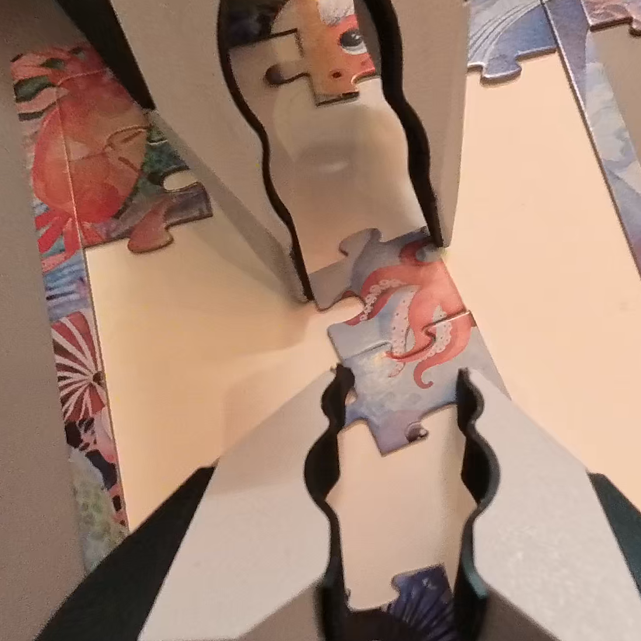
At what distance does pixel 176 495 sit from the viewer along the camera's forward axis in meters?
0.088

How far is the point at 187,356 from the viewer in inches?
6.77

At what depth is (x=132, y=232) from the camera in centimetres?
19.3

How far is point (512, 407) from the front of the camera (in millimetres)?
104

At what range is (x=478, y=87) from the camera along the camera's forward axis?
0.192 m

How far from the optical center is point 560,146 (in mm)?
177

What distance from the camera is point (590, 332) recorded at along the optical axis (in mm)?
150

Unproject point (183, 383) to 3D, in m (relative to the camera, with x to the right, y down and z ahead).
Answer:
(-0.044, 0.024, 0.169)

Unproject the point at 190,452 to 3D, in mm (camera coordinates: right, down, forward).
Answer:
(-42, 46, 159)

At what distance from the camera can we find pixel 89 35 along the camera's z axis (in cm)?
13.0

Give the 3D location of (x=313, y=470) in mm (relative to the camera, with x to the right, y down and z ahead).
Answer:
(-1, 32, 94)

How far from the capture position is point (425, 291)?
0.543 ft
